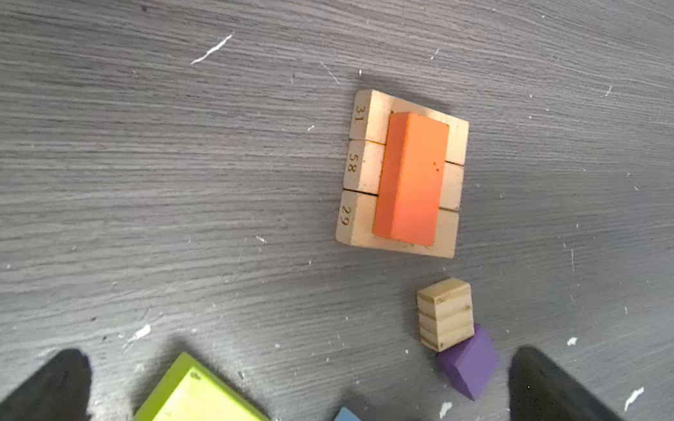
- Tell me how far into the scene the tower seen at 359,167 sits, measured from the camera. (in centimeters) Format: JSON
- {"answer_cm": 22.3}
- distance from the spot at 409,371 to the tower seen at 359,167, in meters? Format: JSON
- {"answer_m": 0.121}
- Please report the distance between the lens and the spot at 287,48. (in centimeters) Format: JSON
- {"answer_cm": 20.5}
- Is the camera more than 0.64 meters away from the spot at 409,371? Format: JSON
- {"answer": false}
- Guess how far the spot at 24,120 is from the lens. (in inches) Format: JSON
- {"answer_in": 5.7}
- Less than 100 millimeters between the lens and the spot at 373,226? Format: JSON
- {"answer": false}
